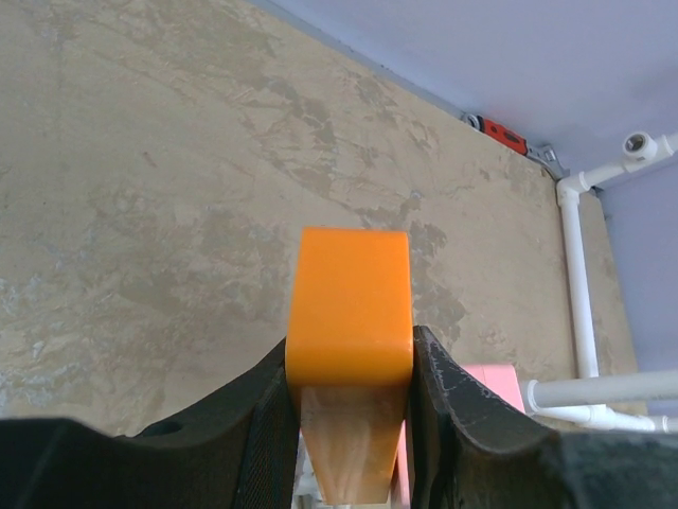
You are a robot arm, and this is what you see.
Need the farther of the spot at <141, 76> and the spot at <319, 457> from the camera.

The spot at <141, 76>.

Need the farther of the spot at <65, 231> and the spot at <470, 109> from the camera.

The spot at <470, 109>.

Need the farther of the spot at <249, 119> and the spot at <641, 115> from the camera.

The spot at <641, 115>.

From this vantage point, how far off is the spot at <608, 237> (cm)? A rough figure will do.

83 cm.

